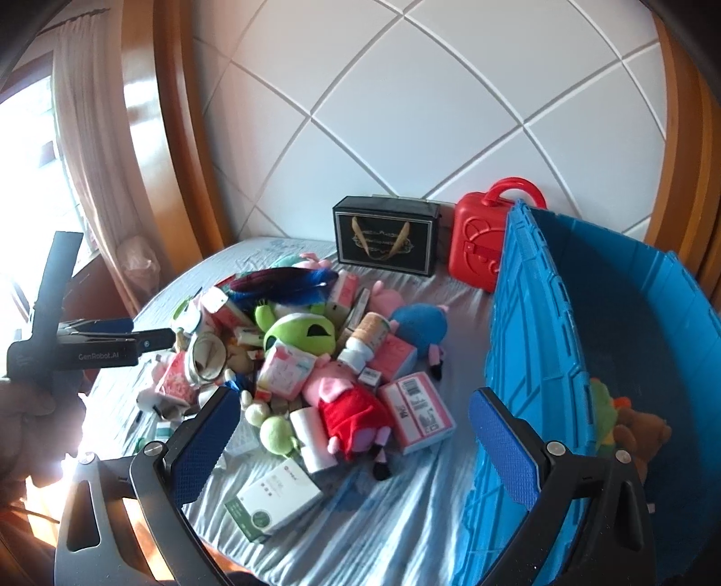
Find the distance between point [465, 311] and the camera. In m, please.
0.633 meters
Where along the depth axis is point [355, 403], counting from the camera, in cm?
38.2 centimeters
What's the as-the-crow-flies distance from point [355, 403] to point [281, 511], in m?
0.201 meters
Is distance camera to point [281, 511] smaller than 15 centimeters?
no
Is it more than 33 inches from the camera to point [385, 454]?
no
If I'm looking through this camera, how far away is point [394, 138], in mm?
662 millimeters
